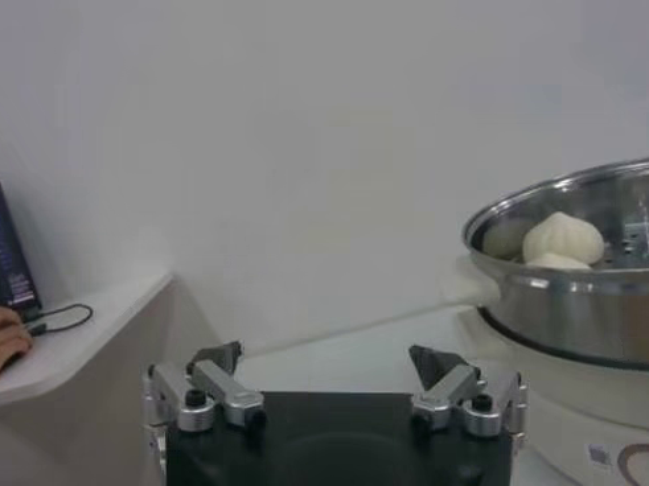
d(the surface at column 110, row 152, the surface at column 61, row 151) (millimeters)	90
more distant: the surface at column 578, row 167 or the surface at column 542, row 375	surface at column 578, row 167
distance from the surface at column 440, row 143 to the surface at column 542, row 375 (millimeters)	423
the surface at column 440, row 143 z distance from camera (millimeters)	692
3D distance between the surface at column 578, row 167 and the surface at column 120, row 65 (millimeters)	744
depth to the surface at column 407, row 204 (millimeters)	723
